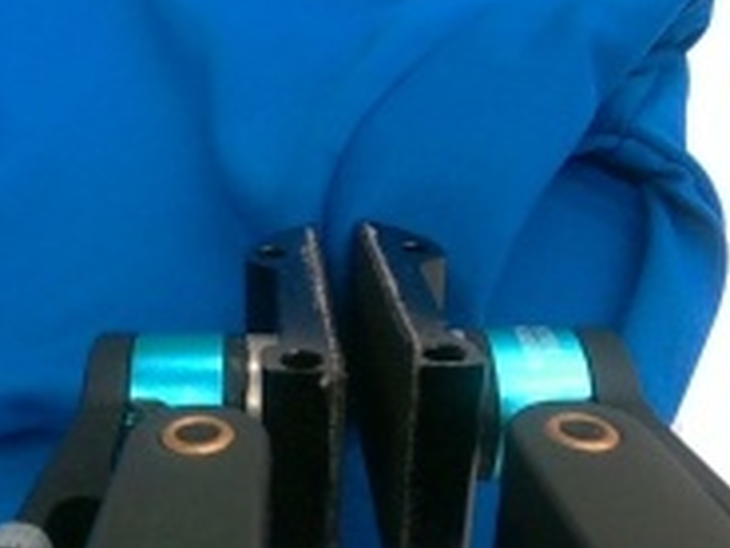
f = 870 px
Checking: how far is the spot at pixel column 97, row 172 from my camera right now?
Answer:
Around 5.5 inches
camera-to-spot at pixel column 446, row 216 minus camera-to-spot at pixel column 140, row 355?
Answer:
Around 1.5 inches
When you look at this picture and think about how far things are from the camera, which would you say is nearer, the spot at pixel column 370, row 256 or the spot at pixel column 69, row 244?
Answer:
The spot at pixel column 370, row 256
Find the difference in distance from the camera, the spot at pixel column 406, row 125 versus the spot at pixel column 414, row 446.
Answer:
Around 2.0 inches
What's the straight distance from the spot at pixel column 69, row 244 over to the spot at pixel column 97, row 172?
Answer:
Around 0.6 inches
